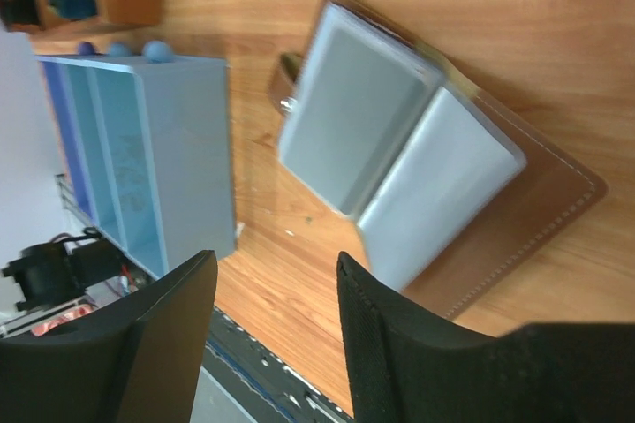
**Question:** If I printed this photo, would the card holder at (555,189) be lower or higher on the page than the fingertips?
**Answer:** higher

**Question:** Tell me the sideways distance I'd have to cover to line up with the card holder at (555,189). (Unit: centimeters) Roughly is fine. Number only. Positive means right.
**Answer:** 10

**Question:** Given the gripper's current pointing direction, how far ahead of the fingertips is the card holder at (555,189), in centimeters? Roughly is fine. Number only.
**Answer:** 1

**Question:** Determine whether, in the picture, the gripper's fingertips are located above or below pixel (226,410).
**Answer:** above

